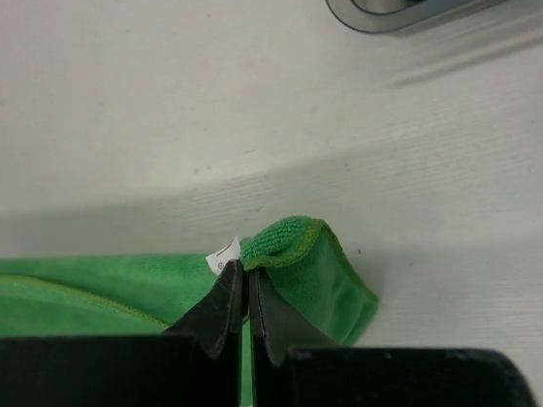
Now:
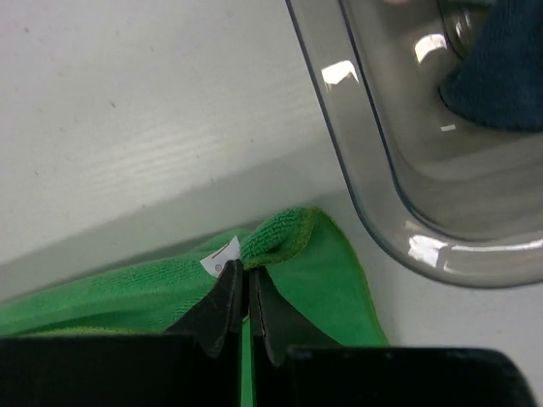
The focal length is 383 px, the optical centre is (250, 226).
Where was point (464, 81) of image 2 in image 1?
out of view
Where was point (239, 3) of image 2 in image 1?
out of view
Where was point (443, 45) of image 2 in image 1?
out of view
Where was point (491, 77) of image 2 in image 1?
out of view
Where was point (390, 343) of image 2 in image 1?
on the gripper
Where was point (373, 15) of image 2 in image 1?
out of view
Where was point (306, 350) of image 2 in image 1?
on the gripper
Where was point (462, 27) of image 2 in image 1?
out of view
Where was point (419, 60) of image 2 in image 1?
out of view
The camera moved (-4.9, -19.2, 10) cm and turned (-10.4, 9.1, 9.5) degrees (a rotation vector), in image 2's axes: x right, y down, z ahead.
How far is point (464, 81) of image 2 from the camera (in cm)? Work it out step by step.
Same point in image 1: out of view, so can't triangulate
Depth by eye ≈ 15.1 cm
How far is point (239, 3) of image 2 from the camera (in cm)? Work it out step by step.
Same point in image 1: out of view, so can't triangulate
Depth by eye ≈ 19.8 cm
